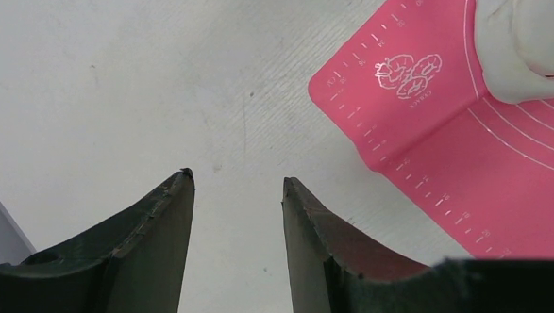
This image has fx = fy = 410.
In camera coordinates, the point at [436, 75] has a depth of 29.8 cm.
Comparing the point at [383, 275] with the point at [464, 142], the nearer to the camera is the point at [383, 275].
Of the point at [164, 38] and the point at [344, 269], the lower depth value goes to the point at [344, 269].
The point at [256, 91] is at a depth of 33.2 cm.
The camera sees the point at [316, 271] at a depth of 7.5 cm.
